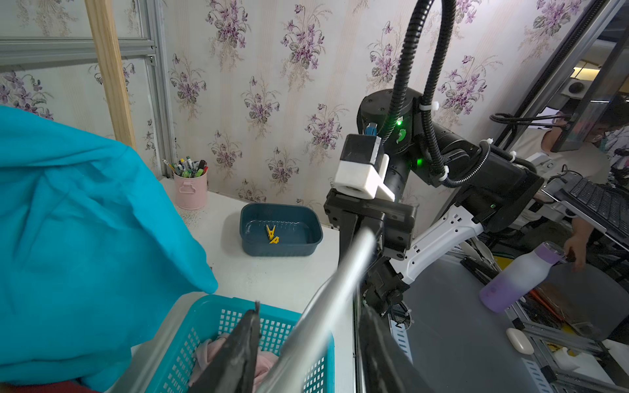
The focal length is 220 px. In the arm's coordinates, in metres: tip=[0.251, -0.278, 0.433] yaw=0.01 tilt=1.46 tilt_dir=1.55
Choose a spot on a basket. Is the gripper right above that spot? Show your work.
Basket: pixel (215, 314)
Going straight down, the gripper lands: below the image
Offset right in the image: about -0.109 m
Offset up in the image: about 0.176 m
Image right, in the arm's axes = (cos(yaw), sin(yaw)) = (cos(0.01), sin(0.01)) = (1.000, 0.010)
Image up, in the arm's axes = (-sin(yaw), cos(yaw)) = (-0.010, 1.000)
Move = offset right * image right + offset up * image up = -0.109 * (1.000, 0.010) + 0.176 * (-0.010, 1.000) = (-0.111, 0.175) m
Target = tip + move = (0.251, -0.278) + (-0.111, 0.175) = (0.140, -0.103) m
Distance to move = sqrt((-0.111)^2 + 0.175^2) = 0.207 m
Lined up (within 0.02 m)? 0.207 >= 0.02, so no
